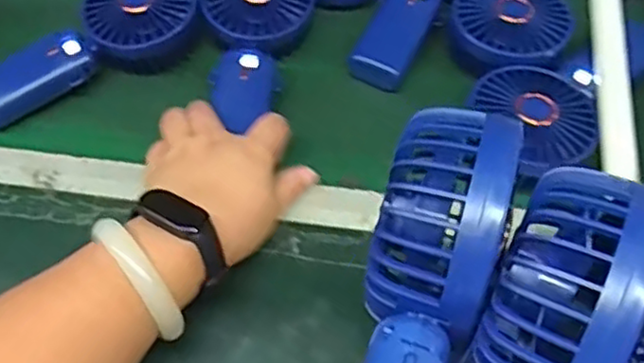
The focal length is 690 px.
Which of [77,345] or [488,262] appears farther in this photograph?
[77,345]

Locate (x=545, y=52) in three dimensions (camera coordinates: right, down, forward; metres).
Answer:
(0.160, -0.093, 0.503)

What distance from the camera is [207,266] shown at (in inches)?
14.95

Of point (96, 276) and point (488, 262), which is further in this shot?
point (96, 276)

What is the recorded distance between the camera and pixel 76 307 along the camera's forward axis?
33.0cm

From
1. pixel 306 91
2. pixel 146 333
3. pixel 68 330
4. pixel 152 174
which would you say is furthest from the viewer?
pixel 306 91

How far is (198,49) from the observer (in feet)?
1.792

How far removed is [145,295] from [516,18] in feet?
1.098

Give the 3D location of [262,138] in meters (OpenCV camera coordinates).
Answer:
(-0.039, -0.028, 0.450)

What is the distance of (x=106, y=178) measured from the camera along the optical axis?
18.97 inches

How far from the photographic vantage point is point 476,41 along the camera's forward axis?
51.0cm

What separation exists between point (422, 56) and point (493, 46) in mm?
64

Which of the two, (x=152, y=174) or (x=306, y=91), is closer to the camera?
(x=152, y=174)

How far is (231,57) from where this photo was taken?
1.660ft

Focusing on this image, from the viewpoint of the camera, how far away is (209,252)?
37.9cm

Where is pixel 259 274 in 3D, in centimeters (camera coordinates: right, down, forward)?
(-4.1, 6.0, 44.4)

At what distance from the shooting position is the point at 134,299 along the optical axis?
34.9 cm

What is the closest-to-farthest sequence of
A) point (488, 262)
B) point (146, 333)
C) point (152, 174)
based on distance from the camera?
point (488, 262), point (146, 333), point (152, 174)

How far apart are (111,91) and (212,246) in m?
0.219

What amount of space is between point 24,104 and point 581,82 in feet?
1.330

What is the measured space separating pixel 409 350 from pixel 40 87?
1.267ft

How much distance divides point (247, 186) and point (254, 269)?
0.064m

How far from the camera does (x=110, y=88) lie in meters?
0.535
